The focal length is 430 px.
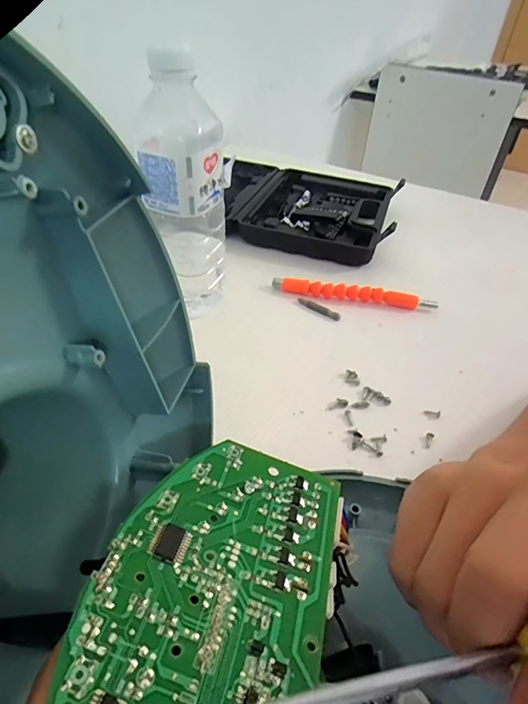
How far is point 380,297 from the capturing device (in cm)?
44.5

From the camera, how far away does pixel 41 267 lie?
151 millimetres

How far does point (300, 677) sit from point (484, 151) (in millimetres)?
1465

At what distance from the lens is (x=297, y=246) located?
50.4 cm

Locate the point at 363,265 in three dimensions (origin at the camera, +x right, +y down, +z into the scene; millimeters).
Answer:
(115, -100, 502)

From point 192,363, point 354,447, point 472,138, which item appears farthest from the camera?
point 472,138

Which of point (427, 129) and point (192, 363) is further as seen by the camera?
point (427, 129)

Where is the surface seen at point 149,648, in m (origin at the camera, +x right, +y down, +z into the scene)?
(-0.036, 0.093, 0.136)

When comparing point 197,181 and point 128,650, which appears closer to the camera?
point 128,650

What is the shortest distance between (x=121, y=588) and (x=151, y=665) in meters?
0.03

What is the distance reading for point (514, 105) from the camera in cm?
110.1

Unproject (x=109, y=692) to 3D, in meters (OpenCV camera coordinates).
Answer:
(-0.044, 0.097, 0.124)

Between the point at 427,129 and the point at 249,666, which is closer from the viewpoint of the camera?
the point at 249,666

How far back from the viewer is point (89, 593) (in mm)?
142

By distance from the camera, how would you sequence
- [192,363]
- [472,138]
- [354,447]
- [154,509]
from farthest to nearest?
1. [472,138]
2. [354,447]
3. [192,363]
4. [154,509]

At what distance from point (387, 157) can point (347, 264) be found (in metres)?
1.05

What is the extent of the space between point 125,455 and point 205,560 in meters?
0.07

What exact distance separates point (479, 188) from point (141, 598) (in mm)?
1561

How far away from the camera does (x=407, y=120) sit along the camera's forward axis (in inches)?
49.47

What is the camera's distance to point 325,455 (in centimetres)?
31.2

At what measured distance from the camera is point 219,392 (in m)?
0.35

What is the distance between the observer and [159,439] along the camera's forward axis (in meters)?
0.22

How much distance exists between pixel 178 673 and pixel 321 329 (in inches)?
12.49
